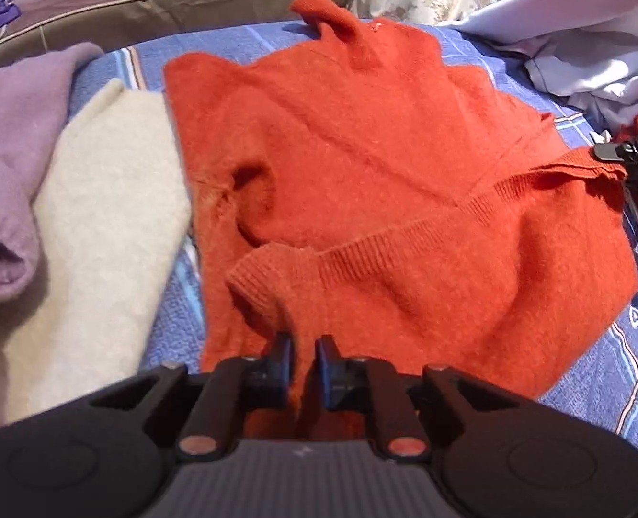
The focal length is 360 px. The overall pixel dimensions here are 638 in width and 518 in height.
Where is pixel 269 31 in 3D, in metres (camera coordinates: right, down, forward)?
(-0.059, -0.286, 0.382)

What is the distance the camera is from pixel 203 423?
66 millimetres

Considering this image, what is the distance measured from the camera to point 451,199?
26.7 centimetres

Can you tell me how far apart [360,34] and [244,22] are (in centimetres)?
58.3

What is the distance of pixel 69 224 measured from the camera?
0.620 ft

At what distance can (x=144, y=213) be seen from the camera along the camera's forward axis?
0.204m

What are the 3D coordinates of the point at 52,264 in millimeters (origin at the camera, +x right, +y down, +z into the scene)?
(-162, 4, 174)

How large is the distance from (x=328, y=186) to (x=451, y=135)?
0.162 m

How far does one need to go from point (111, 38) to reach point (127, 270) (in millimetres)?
691

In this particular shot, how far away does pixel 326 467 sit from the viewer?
5.6cm

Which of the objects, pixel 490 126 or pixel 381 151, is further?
pixel 490 126

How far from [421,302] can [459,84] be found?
0.332 meters

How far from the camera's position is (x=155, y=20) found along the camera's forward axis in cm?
59.7

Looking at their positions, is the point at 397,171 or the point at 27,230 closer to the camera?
the point at 27,230

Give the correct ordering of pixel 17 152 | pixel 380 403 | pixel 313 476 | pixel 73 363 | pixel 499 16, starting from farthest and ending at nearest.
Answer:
pixel 499 16 > pixel 17 152 > pixel 73 363 > pixel 380 403 > pixel 313 476

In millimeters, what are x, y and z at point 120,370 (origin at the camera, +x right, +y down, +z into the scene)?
(-99, 56, 154)

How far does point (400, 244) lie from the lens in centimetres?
20.6

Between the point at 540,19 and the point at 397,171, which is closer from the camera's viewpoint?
the point at 397,171

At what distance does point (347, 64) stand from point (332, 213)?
217 mm

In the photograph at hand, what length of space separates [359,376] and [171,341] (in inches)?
4.70

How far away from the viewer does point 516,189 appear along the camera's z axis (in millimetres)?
263

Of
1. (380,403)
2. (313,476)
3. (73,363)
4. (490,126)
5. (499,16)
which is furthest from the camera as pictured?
(499,16)

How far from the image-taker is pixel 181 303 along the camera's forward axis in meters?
0.189
